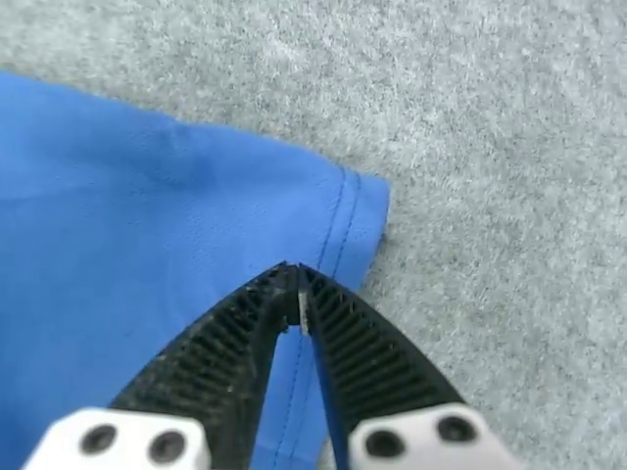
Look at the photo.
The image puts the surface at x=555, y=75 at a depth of 21.2 centimetres.
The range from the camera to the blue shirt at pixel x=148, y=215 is 16.5 centimetres.
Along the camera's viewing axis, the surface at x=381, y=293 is 18.9 centimetres out.
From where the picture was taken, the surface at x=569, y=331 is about 21.0 centimetres away.
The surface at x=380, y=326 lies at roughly 10.4 centimetres from the camera.
